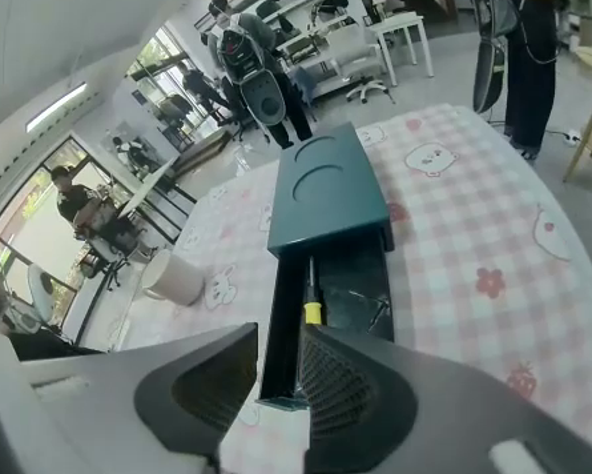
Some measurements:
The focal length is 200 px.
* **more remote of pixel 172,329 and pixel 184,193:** pixel 184,193
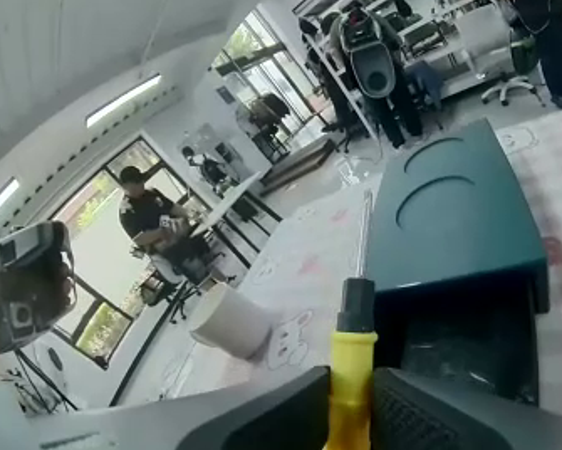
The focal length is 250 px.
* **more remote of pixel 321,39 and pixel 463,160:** pixel 321,39
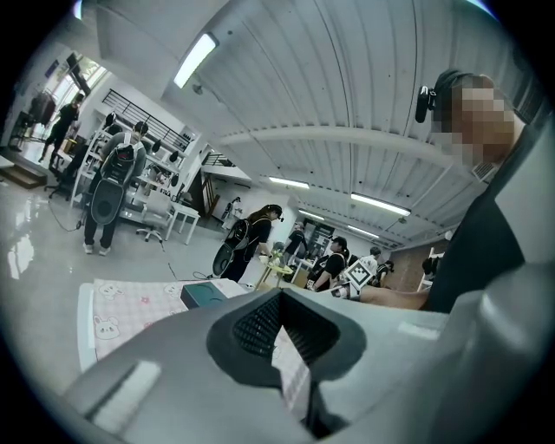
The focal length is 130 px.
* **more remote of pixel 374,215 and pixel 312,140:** pixel 374,215
